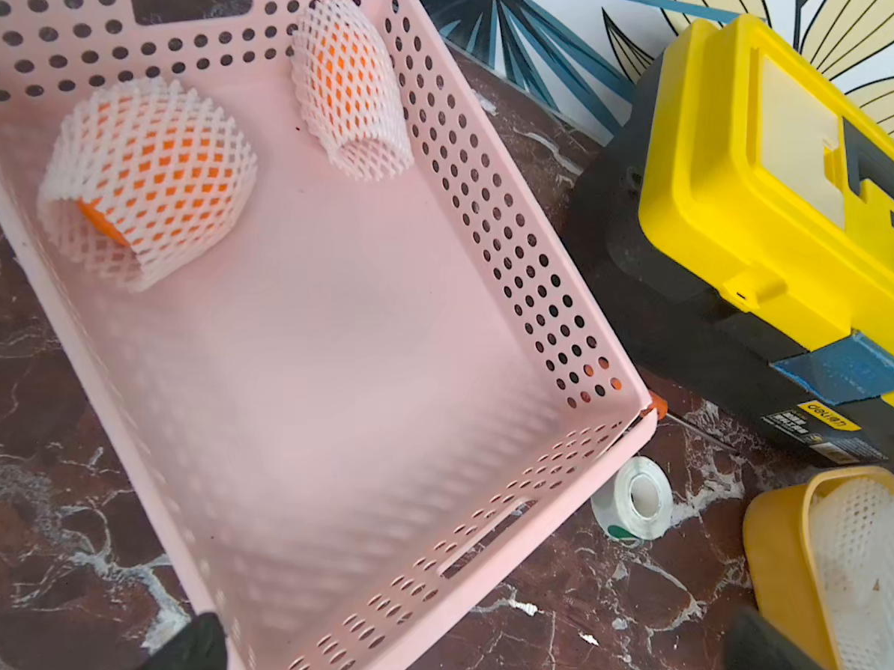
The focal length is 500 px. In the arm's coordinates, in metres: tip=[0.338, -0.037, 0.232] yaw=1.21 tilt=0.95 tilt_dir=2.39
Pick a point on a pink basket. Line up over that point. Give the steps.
Pink basket: at (367, 395)
Where the gripper would land: (287, 589)
Gap right in the image ~ 0.034 m
Gap up in the image ~ 0.105 m
Image right, in the arm's axes = (cos(yaw), sin(yaw)) = (cos(1.21), sin(1.21)) = (0.353, 0.936)
Image up, in the arm's axes = (-sin(yaw), cos(yaw)) = (-0.936, 0.353)
Move = gap right * image right + gap up * image up = 0.034 * (0.353, 0.936) + 0.105 * (-0.936, 0.353) = (-0.086, 0.069) m
New position = tip + move = (0.338, -0.037) + (-0.086, 0.069) = (0.252, 0.032) m
Length of the move = sqrt((-0.086)**2 + 0.069**2) = 0.110 m
Lined up to begin with (within 0.02 m)? 0.110 >= 0.02, so no
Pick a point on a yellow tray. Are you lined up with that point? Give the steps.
Yellow tray: at (777, 517)
Where the gripper would land: (287, 589)
Gap right in the image ~ 0.352 m
Gap up in the image ~ 0.043 m
Image right, in the arm's axes = (cos(yaw), sin(yaw)) = (cos(1.21), sin(1.21)) = (0.353, 0.936)
Image up, in the arm's axes = (-sin(yaw), cos(yaw)) = (-0.936, 0.353)
Move = gap right * image right + gap up * image up = 0.352 * (0.353, 0.936) + 0.043 * (-0.936, 0.353) = (0.084, 0.345) m
New position = tip + move = (0.338, -0.037) + (0.084, 0.345) = (0.422, 0.308) m
Length of the move = sqrt(0.084**2 + 0.345**2) = 0.355 m
Lined up (within 0.02 m)? 0.355 >= 0.02, so no
